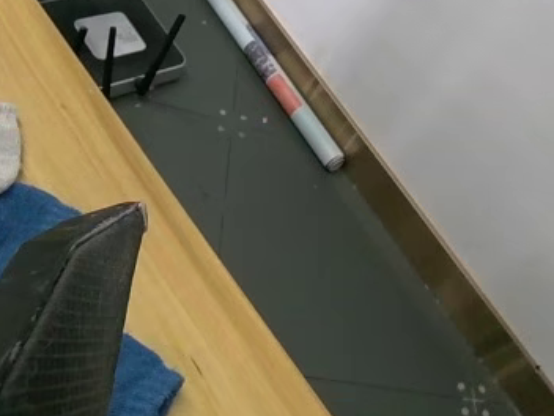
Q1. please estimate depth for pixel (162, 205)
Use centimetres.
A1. 35 centimetres

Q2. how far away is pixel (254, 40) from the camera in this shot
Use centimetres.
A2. 145 centimetres

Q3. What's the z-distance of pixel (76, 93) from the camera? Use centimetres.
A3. 37 centimetres

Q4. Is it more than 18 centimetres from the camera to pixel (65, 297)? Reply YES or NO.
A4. NO

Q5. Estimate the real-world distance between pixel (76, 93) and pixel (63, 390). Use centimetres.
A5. 33 centimetres

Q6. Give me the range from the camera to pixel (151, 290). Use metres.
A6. 0.32 metres

